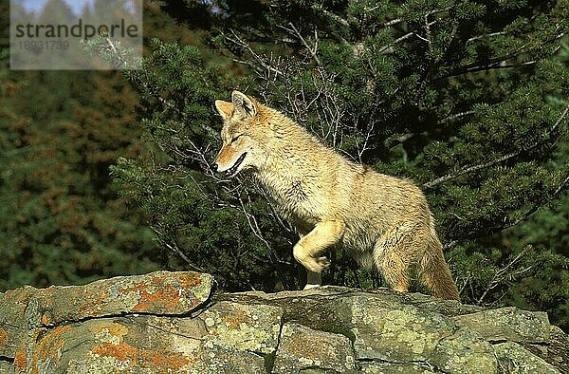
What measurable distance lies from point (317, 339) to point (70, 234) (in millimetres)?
12379

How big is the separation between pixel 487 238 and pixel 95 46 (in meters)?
5.59

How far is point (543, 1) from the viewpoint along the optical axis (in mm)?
16187

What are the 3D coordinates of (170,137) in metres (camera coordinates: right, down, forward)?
(-1.09, -0.47, 15.16)

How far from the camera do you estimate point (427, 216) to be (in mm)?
11555

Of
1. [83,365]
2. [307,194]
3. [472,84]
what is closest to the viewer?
[83,365]

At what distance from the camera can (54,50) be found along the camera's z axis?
20953mm

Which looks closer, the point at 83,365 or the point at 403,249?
the point at 83,365

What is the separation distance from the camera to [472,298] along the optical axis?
15.8 m

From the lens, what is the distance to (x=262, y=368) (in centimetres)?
822

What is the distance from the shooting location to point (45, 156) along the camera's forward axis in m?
19.9

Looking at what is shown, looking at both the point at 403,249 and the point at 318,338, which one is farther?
the point at 403,249

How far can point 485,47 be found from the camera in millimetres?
16312

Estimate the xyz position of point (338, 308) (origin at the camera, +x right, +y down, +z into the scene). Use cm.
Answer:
(30, 67, 878)

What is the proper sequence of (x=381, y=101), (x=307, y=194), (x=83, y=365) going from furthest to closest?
(x=381, y=101), (x=307, y=194), (x=83, y=365)

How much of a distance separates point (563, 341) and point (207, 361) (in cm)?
227

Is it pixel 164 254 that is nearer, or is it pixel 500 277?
pixel 500 277

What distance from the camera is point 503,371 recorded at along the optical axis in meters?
8.15

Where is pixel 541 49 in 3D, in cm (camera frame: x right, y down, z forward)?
(242, -129, 1493)

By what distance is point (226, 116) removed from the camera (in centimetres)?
1157

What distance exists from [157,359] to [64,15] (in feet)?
46.5

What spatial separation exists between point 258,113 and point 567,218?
907cm

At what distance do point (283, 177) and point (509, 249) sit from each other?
294 inches
